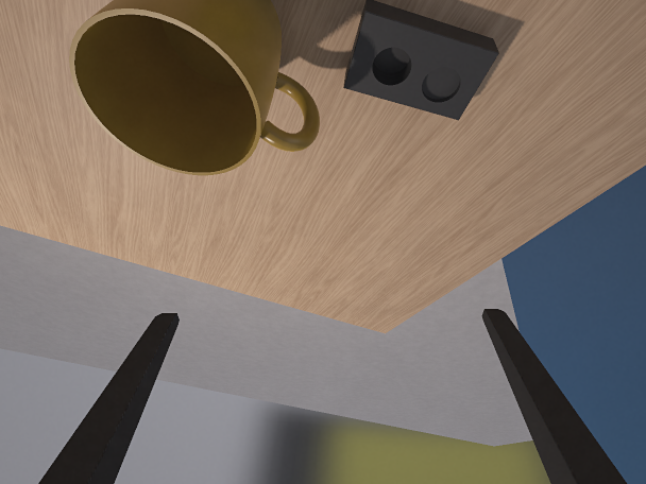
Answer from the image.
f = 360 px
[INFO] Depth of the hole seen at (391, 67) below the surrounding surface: 15 millimeters
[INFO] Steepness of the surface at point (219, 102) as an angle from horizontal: 84 deg
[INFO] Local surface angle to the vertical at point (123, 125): 0 deg
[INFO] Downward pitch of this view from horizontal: 37 deg
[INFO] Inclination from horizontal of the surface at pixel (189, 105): 86 deg
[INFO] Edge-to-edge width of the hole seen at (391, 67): 23 millimeters
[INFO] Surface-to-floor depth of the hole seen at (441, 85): 4 millimeters
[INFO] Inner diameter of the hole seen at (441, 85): 23 millimeters
